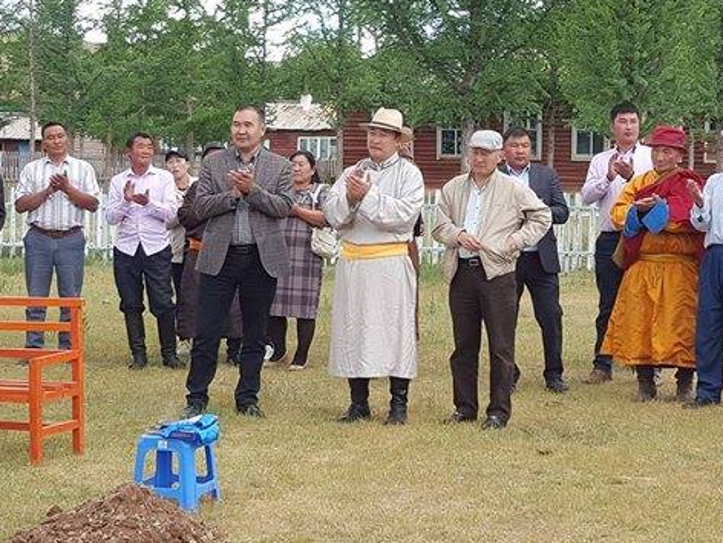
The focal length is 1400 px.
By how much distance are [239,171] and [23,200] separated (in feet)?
11.8

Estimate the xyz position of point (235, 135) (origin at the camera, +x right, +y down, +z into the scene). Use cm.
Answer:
(-80, -86, 887)

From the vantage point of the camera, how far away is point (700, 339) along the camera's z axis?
9.69 metres

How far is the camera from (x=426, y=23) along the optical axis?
805 inches

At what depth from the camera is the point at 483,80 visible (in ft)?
67.6

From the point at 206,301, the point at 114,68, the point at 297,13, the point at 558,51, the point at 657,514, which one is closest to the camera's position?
the point at 657,514

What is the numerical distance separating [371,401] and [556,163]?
33.6 m

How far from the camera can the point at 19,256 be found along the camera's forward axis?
21.2 meters

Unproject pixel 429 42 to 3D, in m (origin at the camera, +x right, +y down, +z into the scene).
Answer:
(1.00, -3.36, 20.48)

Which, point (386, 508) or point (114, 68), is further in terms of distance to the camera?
point (114, 68)

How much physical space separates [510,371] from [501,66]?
12147 mm

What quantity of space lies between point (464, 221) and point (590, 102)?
1821cm

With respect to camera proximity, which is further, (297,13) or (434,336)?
(297,13)

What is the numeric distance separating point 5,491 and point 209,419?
3.65ft

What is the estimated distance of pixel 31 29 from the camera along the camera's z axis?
3680cm

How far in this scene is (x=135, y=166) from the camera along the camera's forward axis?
11.9m

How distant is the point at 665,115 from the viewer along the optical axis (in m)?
25.5

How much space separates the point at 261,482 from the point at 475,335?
7.57 feet

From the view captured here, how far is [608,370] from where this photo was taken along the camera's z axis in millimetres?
11104

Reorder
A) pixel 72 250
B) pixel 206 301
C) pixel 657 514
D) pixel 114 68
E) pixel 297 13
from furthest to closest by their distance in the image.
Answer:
pixel 297 13, pixel 114 68, pixel 72 250, pixel 206 301, pixel 657 514

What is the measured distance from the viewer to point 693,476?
751 centimetres

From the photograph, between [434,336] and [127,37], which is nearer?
[434,336]

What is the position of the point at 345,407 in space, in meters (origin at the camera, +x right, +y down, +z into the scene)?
(-0.11, 0.93, 9.64)
